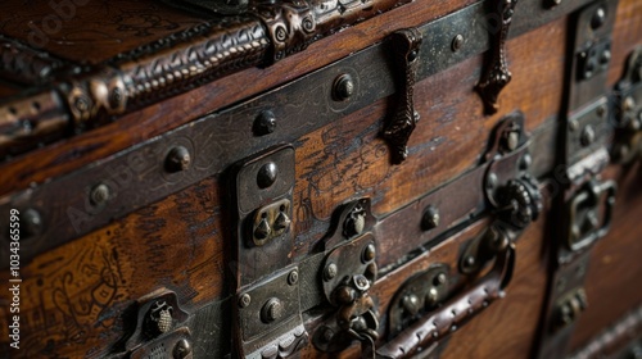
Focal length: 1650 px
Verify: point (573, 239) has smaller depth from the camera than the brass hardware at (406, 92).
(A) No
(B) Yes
A
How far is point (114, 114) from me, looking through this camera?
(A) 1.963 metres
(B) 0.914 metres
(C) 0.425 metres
B
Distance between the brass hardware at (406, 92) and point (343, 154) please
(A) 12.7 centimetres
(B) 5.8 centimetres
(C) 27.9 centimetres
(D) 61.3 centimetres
B
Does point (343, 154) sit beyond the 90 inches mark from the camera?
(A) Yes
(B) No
B
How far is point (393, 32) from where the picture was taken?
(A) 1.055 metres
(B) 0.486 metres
A
